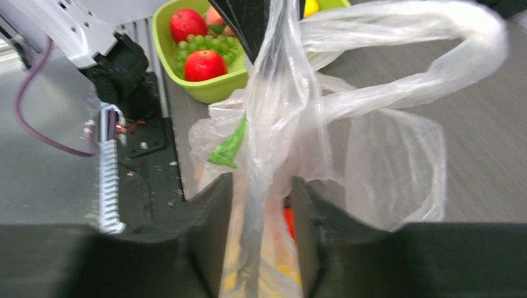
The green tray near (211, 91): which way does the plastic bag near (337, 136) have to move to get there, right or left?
Left
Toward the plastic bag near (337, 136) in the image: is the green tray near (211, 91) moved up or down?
Down
